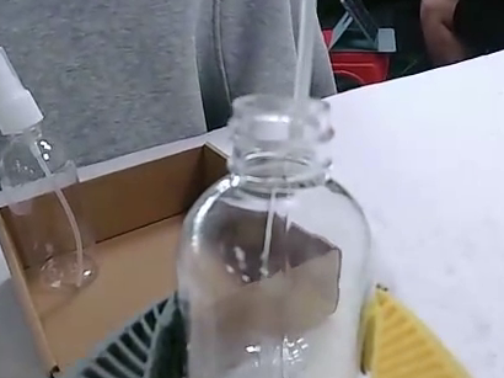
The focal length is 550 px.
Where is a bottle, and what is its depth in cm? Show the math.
Position in the image: (273, 264)
Opposite edges: (180, 295), (369, 295)
Size in the image = 369 − 180 = 189 px
True size ≈ 3.9 cm
Distance = focal length × true size ÷ size in the image = 550 × 3.9 ÷ 189 = 11.3 cm
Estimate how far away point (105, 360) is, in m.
0.098
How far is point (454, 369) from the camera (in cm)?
9.7
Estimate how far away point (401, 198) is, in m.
0.464
